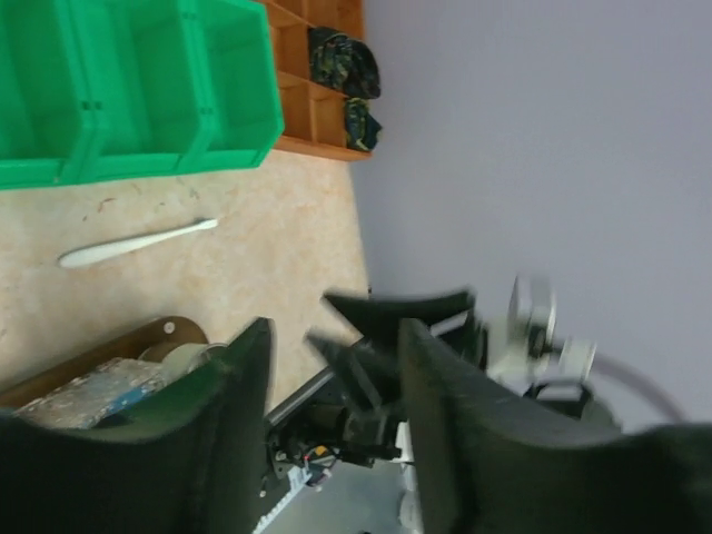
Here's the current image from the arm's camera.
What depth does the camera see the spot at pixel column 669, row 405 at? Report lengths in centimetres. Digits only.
73
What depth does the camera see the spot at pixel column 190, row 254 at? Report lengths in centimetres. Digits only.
55
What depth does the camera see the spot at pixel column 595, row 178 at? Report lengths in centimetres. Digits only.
71
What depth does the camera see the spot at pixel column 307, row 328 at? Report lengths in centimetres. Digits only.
74
